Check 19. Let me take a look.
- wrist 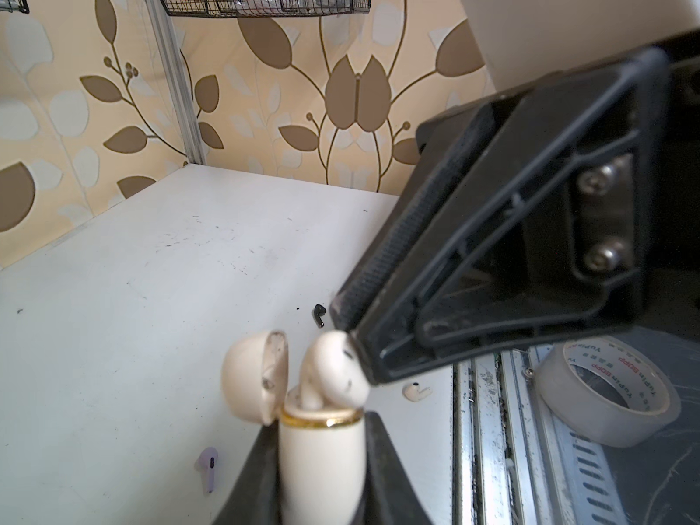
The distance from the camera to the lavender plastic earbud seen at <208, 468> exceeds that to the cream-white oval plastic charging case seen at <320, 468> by 192 millimetres.
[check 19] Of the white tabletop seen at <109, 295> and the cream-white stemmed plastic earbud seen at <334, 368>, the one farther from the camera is the white tabletop.
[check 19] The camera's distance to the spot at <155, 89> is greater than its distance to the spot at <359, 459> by 610 millimetres.
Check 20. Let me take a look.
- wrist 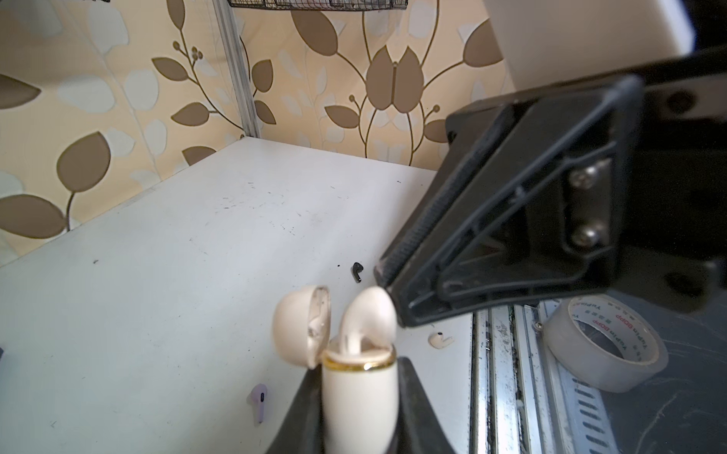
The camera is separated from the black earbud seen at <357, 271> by 404 millimetres.
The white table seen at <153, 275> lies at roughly 395 millimetres from the camera.
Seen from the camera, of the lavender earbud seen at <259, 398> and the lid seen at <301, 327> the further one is the lavender earbud.
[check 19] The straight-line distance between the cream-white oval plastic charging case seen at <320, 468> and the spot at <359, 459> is 9 millimetres.
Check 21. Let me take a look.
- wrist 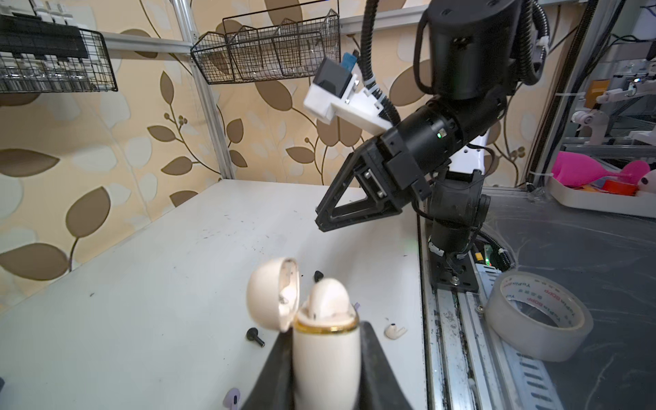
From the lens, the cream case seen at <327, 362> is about 62 millimetres away.
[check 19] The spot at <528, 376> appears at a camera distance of 348 millimetres.
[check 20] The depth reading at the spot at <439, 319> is 82 millimetres.
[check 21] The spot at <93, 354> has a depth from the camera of 329 millimetres.
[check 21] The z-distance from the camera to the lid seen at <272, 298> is 67 millimetres.
